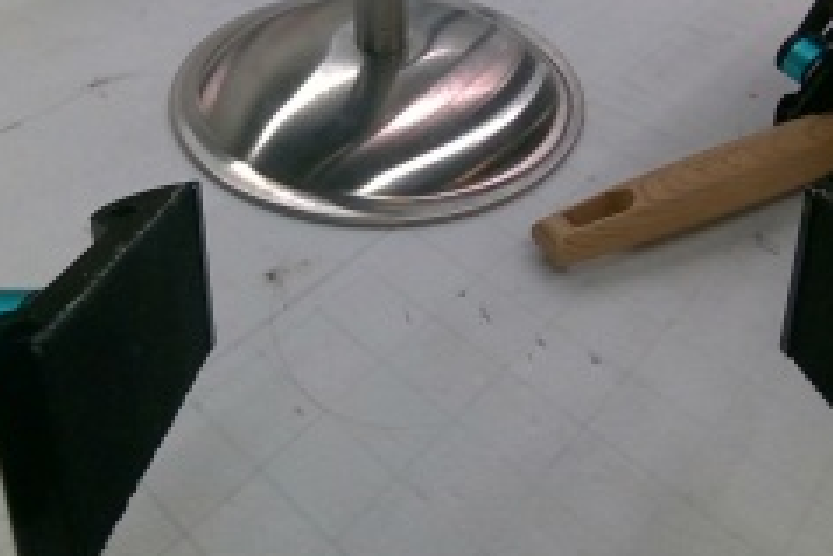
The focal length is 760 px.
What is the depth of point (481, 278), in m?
0.216
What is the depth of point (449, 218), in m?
0.234
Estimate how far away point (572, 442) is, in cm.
17.7
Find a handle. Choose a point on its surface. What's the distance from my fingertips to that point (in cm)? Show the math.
Where the fingertips would meet: pixel (488, 239), depth ≈ 11.4 cm
Handle: pixel (747, 173), depth ≈ 23.2 cm
Ahead = object depth - fingertip depth = 23.2 - 11.4 = 11.8 cm
Right of the fingertips ≈ 8.9 cm
Down from the fingertips ≈ -1.2 cm
Distance = sqrt(ahead^2 + right^2 + down^2) = sqrt(11.8^2 + 8.9^2 + (-1.2)^2) = 14.8 cm
